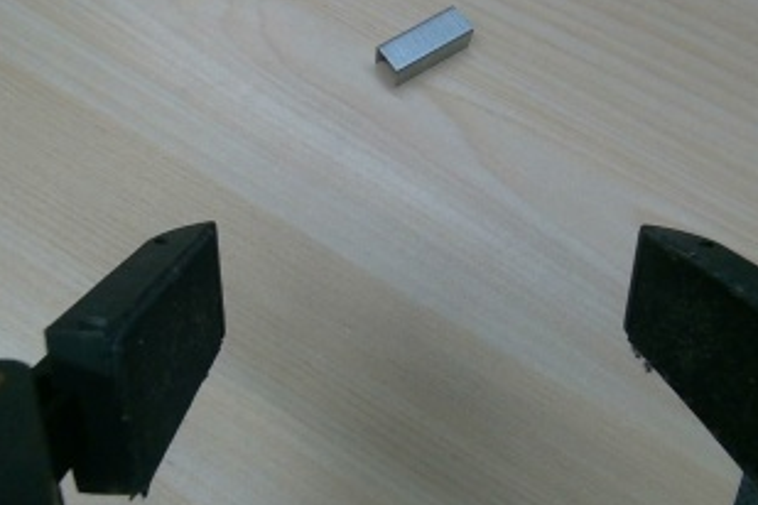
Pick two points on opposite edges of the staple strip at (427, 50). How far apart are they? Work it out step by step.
Real span ~ 1.4 cm
Opposite edges: (415, 27), (435, 64)
Span in pixels = sqrt((435 - 415)**2 + (64 - 27)**2) = 42 px
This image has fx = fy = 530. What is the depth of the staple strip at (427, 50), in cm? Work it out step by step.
Depth = focal length * real span / span in pixels = 530 * 1.4 / 42 = 17.7 cm
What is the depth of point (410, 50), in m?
0.184
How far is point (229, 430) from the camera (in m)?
0.154
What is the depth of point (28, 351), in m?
0.158
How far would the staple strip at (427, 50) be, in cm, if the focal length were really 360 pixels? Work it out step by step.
Depth = focal length * real span / span in pixels = 360 * 1.4 / 42 = 12.0 cm
